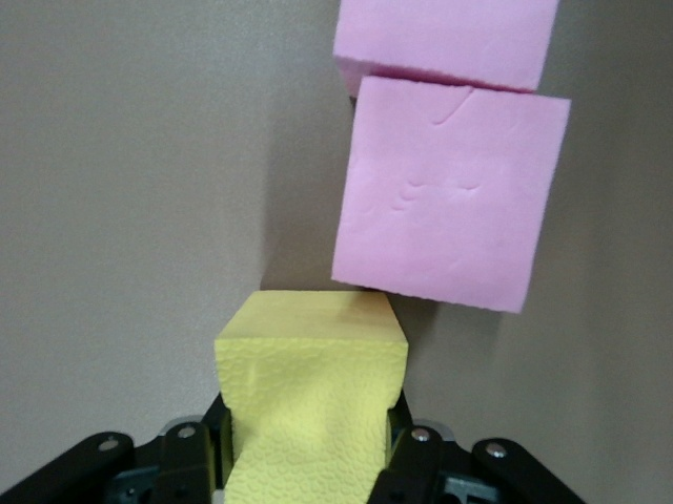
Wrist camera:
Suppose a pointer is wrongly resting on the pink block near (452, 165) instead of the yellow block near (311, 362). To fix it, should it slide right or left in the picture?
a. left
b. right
a
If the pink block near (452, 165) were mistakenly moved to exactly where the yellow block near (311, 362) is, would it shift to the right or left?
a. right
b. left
b
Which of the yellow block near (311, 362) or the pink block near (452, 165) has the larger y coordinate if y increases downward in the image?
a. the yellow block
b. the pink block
a
